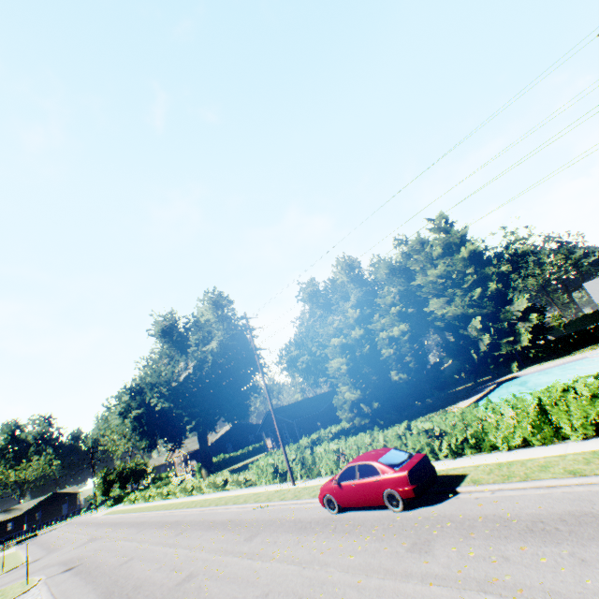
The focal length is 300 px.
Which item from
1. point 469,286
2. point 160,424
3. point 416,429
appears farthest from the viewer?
point 469,286

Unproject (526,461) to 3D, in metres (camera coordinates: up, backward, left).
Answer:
(-5.31, -9.80, -7.42)

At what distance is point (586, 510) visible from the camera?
6512mm

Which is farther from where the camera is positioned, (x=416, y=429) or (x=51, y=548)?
(x=51, y=548)

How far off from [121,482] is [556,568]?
74419mm

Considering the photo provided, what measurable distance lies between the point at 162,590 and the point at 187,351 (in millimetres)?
31027

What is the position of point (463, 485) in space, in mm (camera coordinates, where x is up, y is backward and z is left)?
(-6048, -9750, -5347)

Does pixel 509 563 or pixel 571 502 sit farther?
pixel 571 502

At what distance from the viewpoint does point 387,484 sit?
32.9ft

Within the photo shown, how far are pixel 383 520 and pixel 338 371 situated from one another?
72.4ft

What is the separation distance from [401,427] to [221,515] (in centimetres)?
1241

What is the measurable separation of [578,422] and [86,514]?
83567 millimetres

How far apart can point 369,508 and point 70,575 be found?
720 inches

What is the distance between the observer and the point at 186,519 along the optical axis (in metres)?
20.5

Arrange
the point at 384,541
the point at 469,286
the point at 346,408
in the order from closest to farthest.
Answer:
the point at 384,541 < the point at 346,408 < the point at 469,286

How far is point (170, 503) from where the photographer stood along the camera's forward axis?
1225 inches

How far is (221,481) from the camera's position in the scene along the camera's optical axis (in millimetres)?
26938

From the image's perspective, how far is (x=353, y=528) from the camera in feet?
32.1

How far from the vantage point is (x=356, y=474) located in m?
11.1

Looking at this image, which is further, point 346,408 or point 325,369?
point 325,369

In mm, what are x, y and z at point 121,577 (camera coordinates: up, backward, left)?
(-12268, -13195, 7855)

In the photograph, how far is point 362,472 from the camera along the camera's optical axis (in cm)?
1091

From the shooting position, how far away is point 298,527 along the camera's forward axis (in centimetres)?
1164
